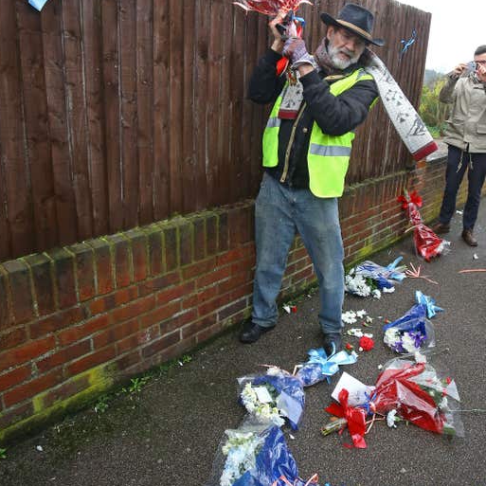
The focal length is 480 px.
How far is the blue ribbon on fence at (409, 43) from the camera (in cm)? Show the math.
Endpoints: (399, 50), (417, 34)
Actual size ~ 23.2 cm
Size in pixels = sqrt((417 - 399)**2 + (50 - 34)**2) = 24 px
Distance from the camera = focal length * actual size / size in pixels = 480 * 23.2 / 24 = 464.0 cm
